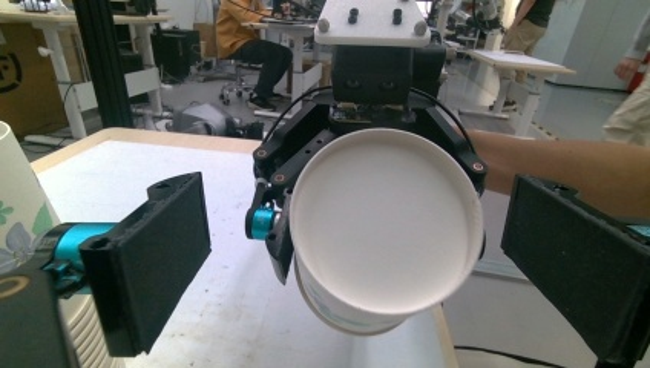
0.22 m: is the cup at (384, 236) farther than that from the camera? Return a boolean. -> False
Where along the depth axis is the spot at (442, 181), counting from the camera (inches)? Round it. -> 4 in
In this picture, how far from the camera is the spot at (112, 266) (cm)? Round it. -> 6 cm
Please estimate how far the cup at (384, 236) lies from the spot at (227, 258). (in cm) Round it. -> 26 cm
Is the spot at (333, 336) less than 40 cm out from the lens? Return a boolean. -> True
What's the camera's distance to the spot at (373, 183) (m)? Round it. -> 0.11 m
